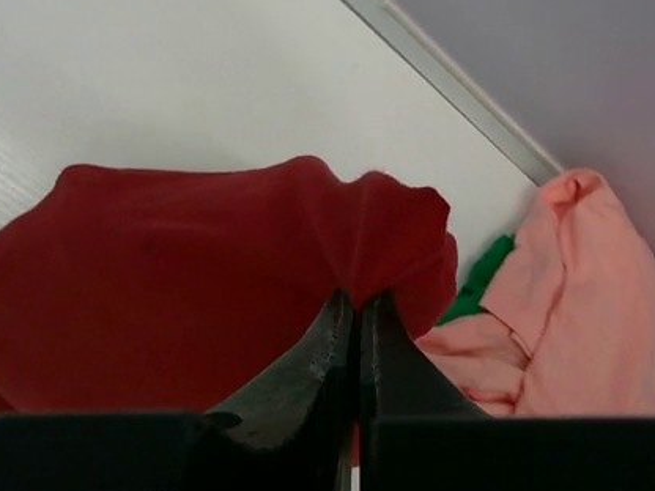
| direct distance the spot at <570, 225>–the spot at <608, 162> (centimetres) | 7 |
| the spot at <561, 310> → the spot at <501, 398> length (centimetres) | 8 |
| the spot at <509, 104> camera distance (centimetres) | 54 |
